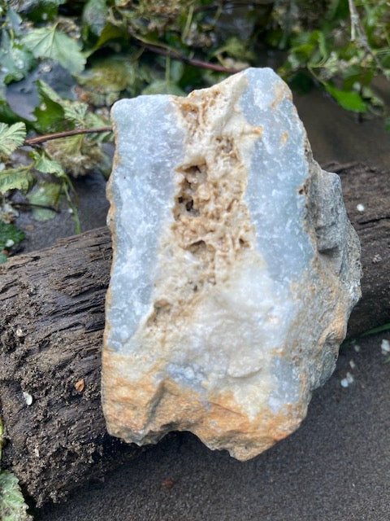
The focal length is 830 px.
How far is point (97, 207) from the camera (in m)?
0.41
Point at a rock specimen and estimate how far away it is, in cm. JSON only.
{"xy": [223, 267], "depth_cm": 28.7}
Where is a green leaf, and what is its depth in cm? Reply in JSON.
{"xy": [55, 48], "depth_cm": 40.9}
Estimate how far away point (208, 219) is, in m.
0.29
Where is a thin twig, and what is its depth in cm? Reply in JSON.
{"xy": [190, 59], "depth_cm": 44.2}
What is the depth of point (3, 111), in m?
0.38
